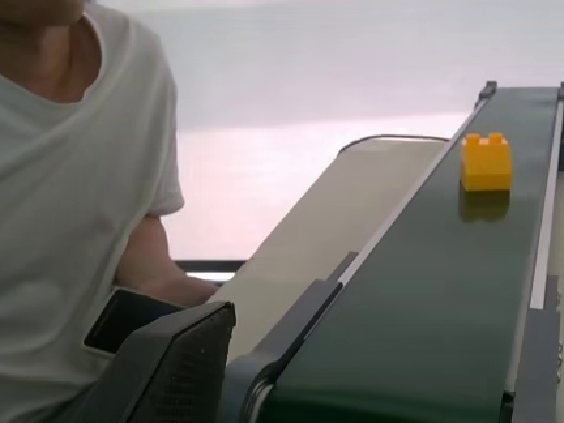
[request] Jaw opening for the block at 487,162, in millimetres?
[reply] 32 mm.
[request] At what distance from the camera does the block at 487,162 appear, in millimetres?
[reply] 344 mm.
